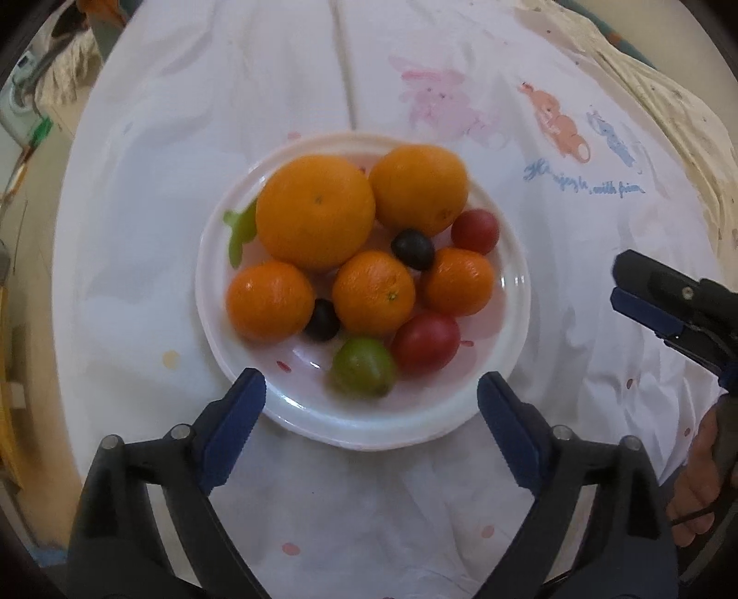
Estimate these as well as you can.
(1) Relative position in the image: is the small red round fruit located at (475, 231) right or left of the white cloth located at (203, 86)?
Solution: right
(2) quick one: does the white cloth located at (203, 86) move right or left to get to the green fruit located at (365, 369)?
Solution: right
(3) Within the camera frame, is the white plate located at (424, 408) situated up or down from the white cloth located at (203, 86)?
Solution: down
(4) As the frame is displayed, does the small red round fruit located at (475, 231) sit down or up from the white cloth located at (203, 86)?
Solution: down
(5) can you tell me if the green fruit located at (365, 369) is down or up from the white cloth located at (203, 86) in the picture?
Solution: down
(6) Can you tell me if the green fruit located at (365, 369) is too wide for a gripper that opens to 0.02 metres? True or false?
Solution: true
